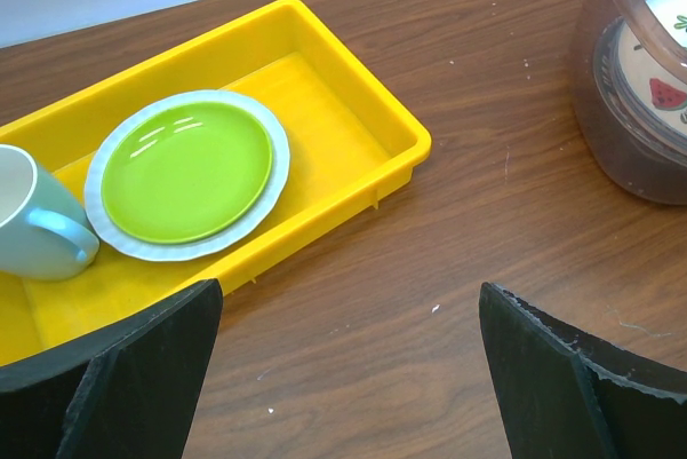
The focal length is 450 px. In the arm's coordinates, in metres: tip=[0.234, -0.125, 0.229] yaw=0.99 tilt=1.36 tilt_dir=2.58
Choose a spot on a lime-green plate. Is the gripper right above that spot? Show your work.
Lime-green plate: pixel (191, 168)
Spot straight below the gripper: (376, 392)
Gap right in the picture ≈ -0.165 m
Gap up in the picture ≈ 0.185 m
Picture right, in the arm's axes = (cos(yaw), sin(yaw)) = (cos(0.99), sin(0.99)) = (0.549, 0.836)
Picture up, in the arm's axes = (-sin(yaw), cos(yaw)) = (-0.836, 0.549)
Move = gap right · picture right + gap up · picture up = -0.165 · (0.549, 0.836) + 0.185 · (-0.836, 0.549) = (-0.245, -0.036) m
Target = tip + move = (0.234, -0.125) + (-0.245, -0.036) = (-0.011, -0.161) m
Distance to move = √((-0.245)² + (-0.036)²) = 0.248 m
Lined up (within 0.02 m)? 0.248 ≥ 0.02, so no
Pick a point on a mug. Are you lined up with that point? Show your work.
Mug: pixel (49, 243)
Spot straight below the gripper: (376, 392)
Gap right in the picture ≈ -0.241 m
Gap up in the picture ≈ 0.094 m
Picture right, in the arm's axes = (cos(yaw), sin(yaw)) = (cos(0.99), sin(0.99)) = (0.549, 0.836)
Picture up, in the arm's axes = (-sin(yaw), cos(yaw)) = (-0.836, 0.549)
Move = gap right · picture right + gap up · picture up = -0.241 · (0.549, 0.836) + 0.094 · (-0.836, 0.549) = (-0.211, -0.150) m
Target = tip + move = (0.234, -0.125) + (-0.211, -0.150) = (0.023, -0.275) m
Distance to move = √((-0.211)² + (-0.150)²) = 0.259 m
Lined up (within 0.02 m)? 0.259 ≥ 0.02, so no
